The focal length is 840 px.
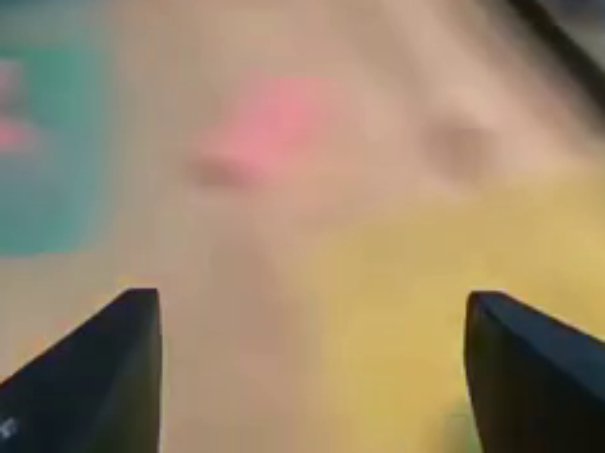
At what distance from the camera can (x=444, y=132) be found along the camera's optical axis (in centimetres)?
43.7

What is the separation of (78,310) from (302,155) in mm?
137

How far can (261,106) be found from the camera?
1.454 feet

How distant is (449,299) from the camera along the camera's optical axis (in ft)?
1.190

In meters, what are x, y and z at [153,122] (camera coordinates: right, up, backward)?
(-0.078, 0.055, -0.431)

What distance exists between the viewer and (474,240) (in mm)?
385

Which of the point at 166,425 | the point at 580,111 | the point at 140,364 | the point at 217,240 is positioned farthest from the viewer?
the point at 580,111

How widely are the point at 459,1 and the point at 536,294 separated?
0.231 meters

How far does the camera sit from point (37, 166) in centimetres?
39.9

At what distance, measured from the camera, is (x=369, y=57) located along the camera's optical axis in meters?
0.479

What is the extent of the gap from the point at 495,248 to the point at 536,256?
0.018m

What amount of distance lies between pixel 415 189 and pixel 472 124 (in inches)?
2.34

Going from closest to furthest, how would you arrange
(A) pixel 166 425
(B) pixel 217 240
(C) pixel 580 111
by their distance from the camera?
(A) pixel 166 425, (B) pixel 217 240, (C) pixel 580 111

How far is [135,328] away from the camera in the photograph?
0.091 meters

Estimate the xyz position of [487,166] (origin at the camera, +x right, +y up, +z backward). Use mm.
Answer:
(91, 31, -421)

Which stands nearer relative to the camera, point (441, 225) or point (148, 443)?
point (148, 443)

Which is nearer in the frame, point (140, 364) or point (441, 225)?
point (140, 364)

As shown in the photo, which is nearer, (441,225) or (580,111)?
(441,225)

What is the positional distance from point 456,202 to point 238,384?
0.468ft

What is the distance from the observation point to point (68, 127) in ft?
1.389

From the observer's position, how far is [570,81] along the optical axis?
47.1 cm

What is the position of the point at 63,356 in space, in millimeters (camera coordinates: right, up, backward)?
(-24, -13, -83)

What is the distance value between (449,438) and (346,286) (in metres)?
0.079
